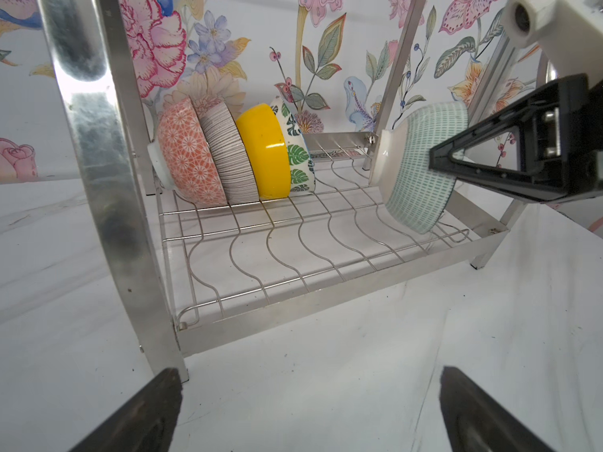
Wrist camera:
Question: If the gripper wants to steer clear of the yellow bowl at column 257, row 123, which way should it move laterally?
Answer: right

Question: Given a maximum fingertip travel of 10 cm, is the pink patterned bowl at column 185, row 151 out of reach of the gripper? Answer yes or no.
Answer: yes

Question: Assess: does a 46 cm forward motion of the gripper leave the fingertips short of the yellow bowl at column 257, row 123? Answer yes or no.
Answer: no

